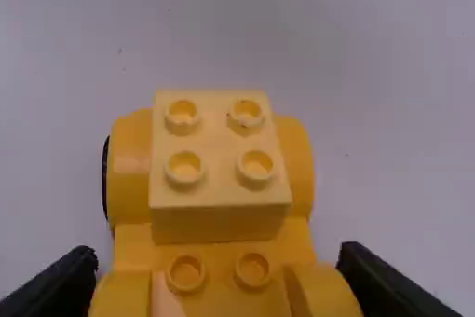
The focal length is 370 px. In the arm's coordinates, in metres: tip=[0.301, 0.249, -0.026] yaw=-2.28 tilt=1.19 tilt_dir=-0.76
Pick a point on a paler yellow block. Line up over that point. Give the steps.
Paler yellow block: at (221, 154)
Spot straight below the gripper: (218, 265)
Error right in the picture: about -0.002 m
Error up in the picture: about 0.018 m
Picture right, in the arm's axes = (cos(yaw), sin(yaw)) = (cos(-2.28), sin(-2.28)) = (-0.651, -0.759)
Picture up, in the arm's axes = (-sin(yaw), cos(yaw)) = (0.759, -0.651)
Move = error right * picture right + error up * picture up = -0.002 * (-0.651, -0.759) + 0.018 * (0.759, -0.651) = (0.015, -0.010) m
Goal = tip + move = (0.301, 0.249) + (0.015, -0.010) = (0.316, 0.239) m
Distance to move = sqrt(0.015^2 + (-0.010)^2) = 0.018 m
Lined up already (within 0.02 m)? 0.018 < 0.02, so yes
